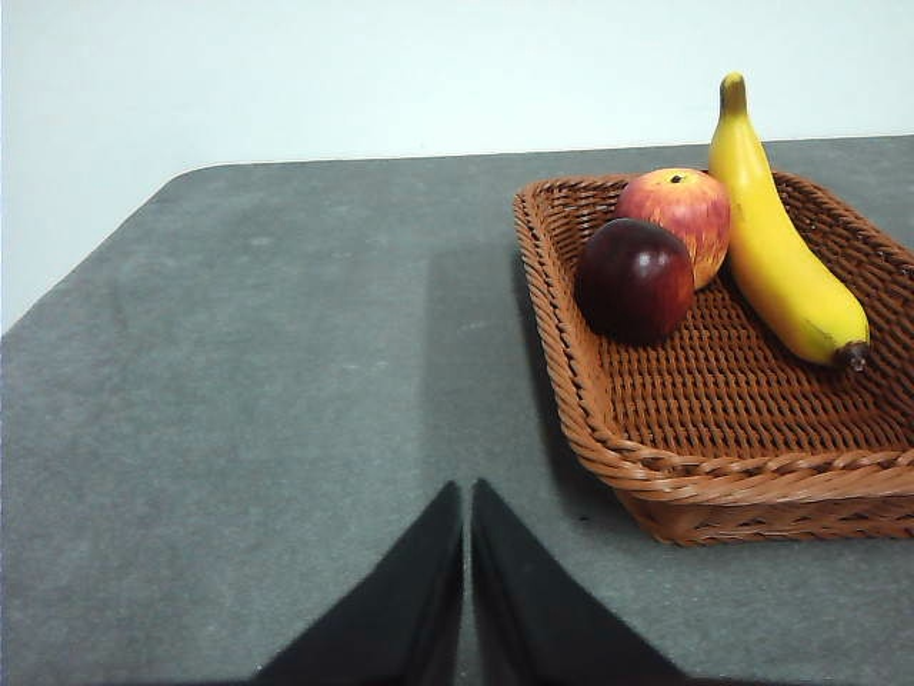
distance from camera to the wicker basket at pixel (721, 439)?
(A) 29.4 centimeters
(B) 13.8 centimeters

A

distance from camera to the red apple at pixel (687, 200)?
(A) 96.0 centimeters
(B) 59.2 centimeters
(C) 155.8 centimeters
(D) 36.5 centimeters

D

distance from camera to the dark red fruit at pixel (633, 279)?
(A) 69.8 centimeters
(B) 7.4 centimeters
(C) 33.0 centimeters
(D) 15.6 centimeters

C

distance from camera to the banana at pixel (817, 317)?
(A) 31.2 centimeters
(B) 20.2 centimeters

A

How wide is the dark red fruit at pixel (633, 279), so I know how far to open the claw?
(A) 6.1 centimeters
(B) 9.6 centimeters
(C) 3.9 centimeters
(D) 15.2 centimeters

A

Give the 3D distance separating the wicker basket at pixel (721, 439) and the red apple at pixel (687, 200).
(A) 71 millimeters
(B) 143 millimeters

B

